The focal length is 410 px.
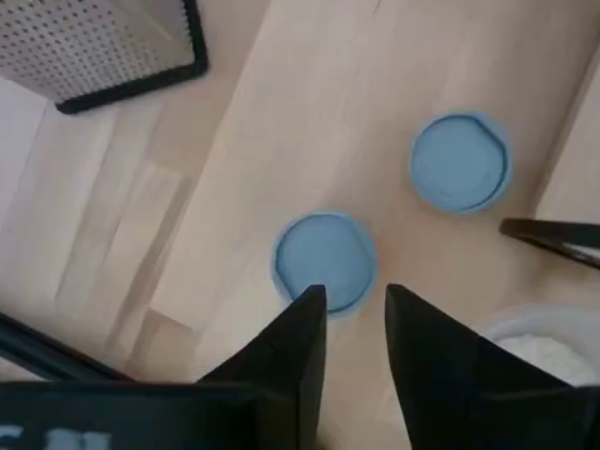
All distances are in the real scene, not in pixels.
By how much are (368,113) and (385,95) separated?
0.057ft

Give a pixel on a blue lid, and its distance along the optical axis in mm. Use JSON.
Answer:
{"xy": [325, 258], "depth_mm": 245}

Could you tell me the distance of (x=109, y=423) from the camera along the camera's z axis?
0.036 metres

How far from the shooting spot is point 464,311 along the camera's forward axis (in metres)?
0.282

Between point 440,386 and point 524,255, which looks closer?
point 440,386

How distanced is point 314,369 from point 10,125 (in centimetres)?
36.6

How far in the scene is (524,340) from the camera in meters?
0.248

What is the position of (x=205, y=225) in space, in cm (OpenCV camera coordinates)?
(-7.1, 0.1, 30.9)

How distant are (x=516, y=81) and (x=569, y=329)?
16.7cm

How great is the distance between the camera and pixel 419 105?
28.4cm

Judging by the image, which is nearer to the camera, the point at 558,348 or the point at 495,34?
the point at 558,348

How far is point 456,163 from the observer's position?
257mm

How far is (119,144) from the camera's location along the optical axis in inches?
12.52

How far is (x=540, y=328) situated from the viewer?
24.5cm

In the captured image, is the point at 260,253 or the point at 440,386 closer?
the point at 440,386

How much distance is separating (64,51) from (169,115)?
0.080 metres

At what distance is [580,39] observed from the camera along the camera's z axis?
0.267 meters

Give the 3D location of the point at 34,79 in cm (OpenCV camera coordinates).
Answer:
(-17.5, -9.6, 27.2)
